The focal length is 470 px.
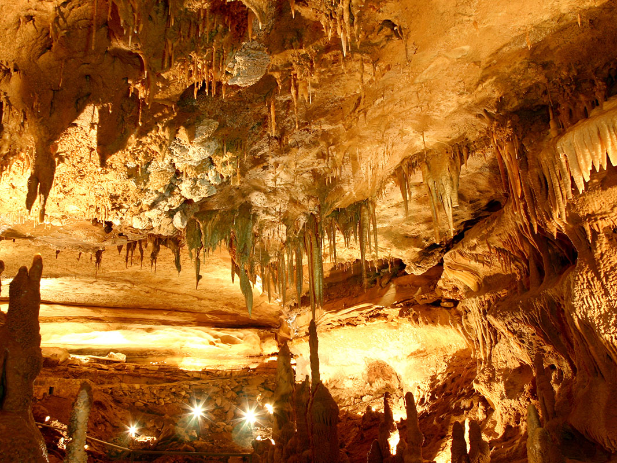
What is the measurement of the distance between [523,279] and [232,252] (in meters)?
5.70

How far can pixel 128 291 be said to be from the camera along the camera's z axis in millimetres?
12976

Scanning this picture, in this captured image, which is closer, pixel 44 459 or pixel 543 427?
pixel 44 459

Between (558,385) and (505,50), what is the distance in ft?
16.3

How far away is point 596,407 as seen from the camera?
554 cm

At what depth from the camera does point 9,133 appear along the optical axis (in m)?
5.41

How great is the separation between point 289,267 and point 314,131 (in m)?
3.53

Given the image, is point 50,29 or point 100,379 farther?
point 100,379

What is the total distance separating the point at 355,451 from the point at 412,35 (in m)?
9.21

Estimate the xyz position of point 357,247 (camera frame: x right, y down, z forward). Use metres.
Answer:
(1.15, 0.39, 11.00)

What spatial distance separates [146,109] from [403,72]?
10.4 feet

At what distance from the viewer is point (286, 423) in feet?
25.8

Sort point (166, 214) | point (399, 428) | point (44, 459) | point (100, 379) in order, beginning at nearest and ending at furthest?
point (44, 459), point (166, 214), point (399, 428), point (100, 379)

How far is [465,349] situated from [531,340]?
347 centimetres

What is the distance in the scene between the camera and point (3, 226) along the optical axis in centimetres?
808

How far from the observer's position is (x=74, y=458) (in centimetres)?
616

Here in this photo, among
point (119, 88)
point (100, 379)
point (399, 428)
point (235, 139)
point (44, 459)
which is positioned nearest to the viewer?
point (44, 459)

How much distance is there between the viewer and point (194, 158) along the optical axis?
263 inches

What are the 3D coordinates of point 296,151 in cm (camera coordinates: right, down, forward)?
(-19, -123, 728)

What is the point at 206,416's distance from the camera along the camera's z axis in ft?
48.4

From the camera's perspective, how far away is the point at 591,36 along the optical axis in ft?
18.2

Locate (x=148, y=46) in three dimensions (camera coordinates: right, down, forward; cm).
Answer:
(-158, -183, 466)

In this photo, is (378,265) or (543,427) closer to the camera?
(543,427)
